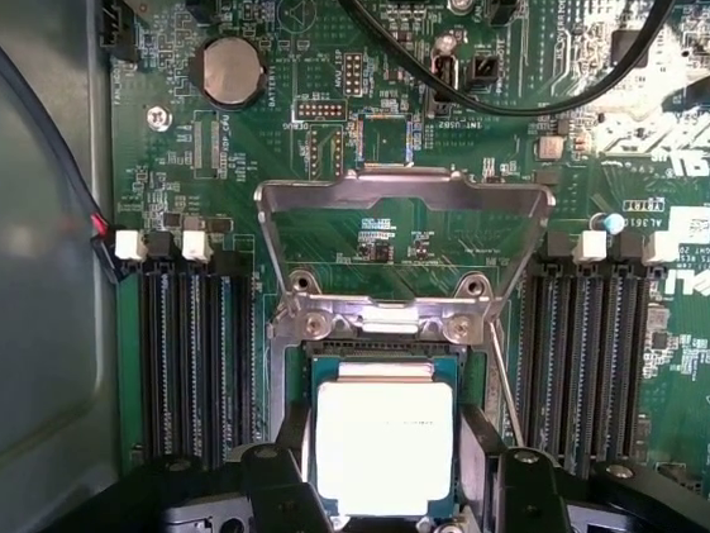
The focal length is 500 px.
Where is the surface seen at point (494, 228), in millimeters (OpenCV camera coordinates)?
(44, -12, 161)

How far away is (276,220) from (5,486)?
4.05 inches

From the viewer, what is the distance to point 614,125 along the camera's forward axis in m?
0.158

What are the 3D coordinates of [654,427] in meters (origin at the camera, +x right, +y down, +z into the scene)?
(0.099, 0.053, 0.164)

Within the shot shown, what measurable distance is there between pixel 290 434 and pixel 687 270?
0.440ft

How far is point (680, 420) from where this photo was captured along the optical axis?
0.163 meters

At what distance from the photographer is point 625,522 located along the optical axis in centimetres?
9.2

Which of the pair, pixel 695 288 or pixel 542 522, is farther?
pixel 695 288

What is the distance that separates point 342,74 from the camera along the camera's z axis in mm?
159

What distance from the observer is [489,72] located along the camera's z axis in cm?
15.2

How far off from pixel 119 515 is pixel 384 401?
83 millimetres

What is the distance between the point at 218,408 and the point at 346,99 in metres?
0.110

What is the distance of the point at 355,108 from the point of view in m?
0.160

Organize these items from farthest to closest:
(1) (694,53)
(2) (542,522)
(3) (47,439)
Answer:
(1) (694,53)
(3) (47,439)
(2) (542,522)

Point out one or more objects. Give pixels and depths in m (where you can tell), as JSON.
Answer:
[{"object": "motherboard socket", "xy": [382, 351], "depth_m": 0.159}, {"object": "cpu", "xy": [385, 456], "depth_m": 0.151}, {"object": "black cable", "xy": [510, 110]}]

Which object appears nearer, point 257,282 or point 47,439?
point 47,439

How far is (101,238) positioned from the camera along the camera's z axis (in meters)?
0.150

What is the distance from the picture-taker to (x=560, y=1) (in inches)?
6.13
